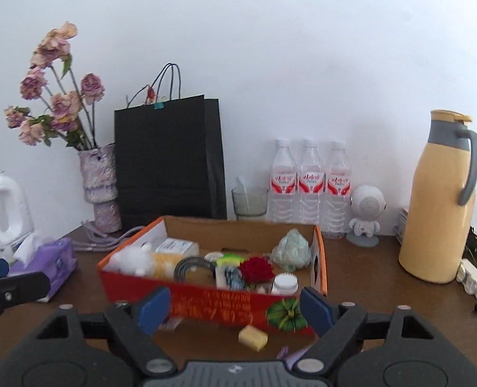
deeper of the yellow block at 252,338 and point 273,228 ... point 273,228
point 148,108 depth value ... 539mm
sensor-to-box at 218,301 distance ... 293mm
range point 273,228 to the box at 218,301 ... 226mm
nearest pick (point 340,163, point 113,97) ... point 340,163
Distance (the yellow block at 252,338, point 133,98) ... 593mm
